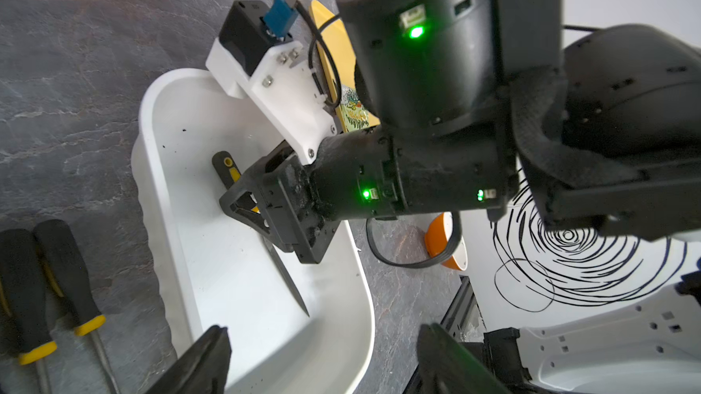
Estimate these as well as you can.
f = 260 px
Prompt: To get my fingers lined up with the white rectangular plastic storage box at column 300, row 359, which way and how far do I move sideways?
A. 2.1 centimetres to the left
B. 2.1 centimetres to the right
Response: A

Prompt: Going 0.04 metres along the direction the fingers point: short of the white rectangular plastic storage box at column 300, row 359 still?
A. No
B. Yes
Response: B

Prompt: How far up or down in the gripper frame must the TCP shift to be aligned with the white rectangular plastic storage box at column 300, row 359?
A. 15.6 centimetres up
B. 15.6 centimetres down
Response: B

